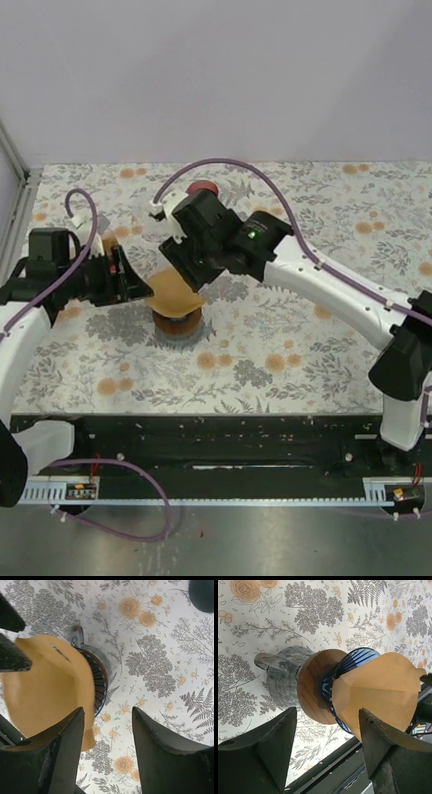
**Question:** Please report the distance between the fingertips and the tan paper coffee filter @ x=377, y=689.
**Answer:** roughly 5.6 centimeters

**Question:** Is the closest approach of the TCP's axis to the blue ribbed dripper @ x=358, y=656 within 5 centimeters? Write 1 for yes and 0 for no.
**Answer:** 1

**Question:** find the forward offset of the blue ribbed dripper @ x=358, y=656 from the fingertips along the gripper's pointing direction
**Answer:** roughly 6.7 centimeters

